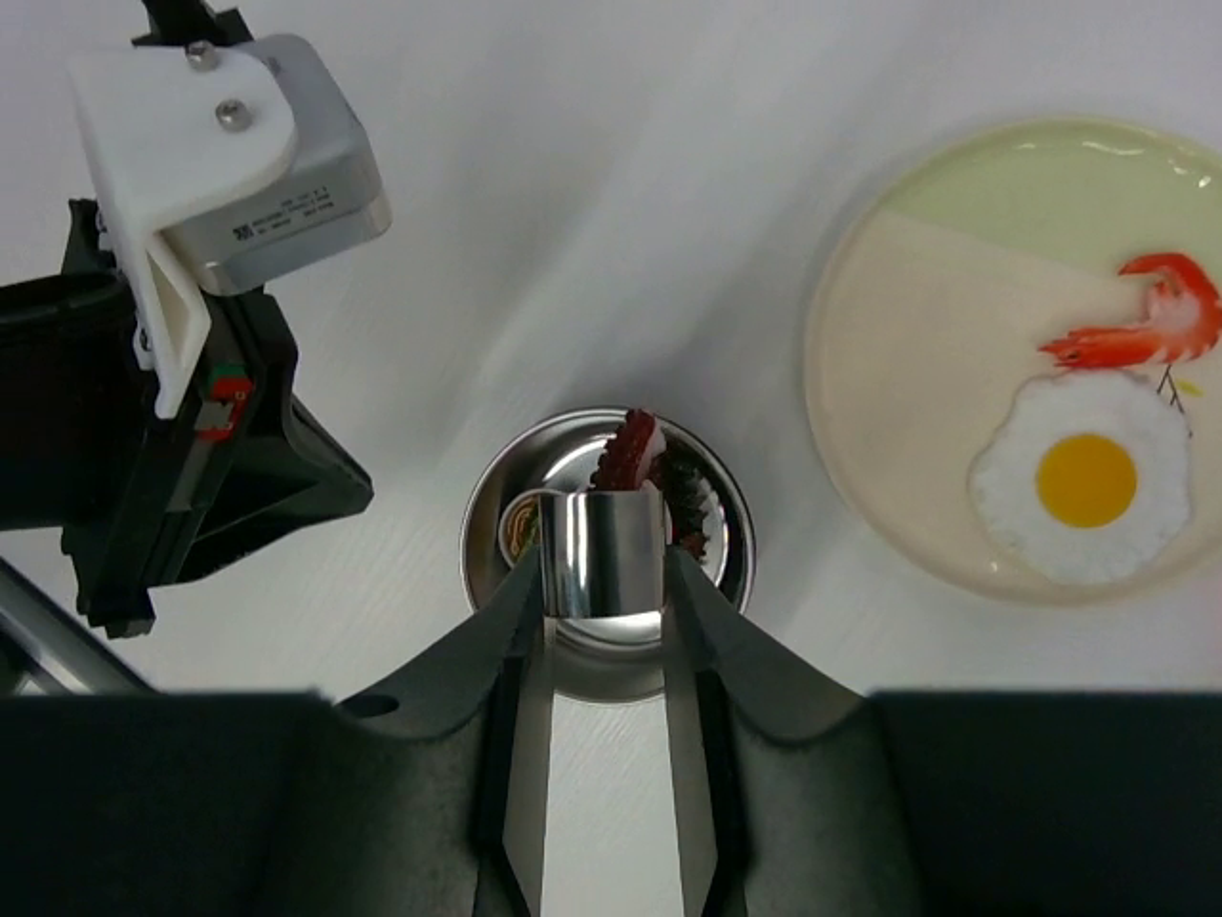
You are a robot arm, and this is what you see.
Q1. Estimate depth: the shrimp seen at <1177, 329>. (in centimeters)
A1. Estimated at 30.4 cm.

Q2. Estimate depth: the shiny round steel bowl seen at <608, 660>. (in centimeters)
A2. Estimated at 34.0 cm.

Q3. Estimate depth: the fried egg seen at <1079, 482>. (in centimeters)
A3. Estimated at 31.2 cm.

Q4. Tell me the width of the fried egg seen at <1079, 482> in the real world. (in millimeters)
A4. 84 mm wide.

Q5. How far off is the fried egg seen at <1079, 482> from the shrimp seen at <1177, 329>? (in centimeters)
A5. 7.3 cm or so.

